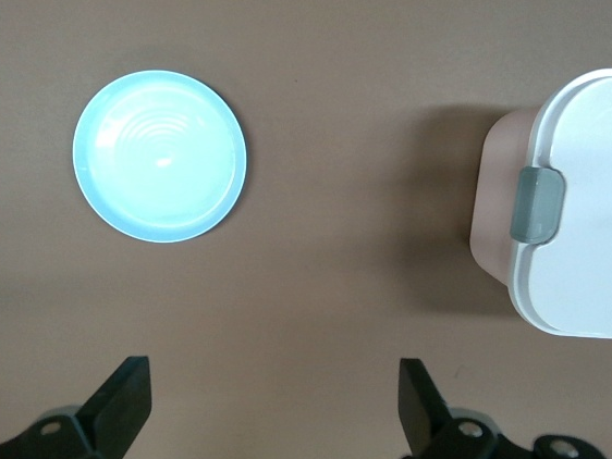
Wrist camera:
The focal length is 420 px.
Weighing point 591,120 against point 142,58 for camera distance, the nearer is point 591,120.
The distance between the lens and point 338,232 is 51 cm.
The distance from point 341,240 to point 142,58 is 30 cm.
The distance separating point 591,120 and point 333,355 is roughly 37 cm.
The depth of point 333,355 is 54 cm.
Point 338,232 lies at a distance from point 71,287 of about 32 cm.
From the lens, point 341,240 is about 51 cm away.
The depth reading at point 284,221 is 50 cm.
